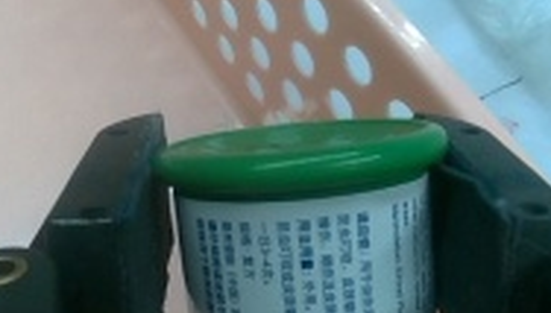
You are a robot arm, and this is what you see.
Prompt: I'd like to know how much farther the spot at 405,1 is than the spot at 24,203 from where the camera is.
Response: 1.7 in, approximately.

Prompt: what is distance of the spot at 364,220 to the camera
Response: Maybe 3.0 in.

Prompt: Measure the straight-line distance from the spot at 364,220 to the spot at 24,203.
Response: Looks like 5.3 in.

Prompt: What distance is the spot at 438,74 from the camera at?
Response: It's about 4.6 in away.

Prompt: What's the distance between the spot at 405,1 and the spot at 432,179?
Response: 6.0 in

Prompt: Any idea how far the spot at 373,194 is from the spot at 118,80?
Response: approx 5.6 in

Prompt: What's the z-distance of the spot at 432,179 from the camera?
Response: It's about 3.4 in away.

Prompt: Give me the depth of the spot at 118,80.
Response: I'd estimate 8.0 in.

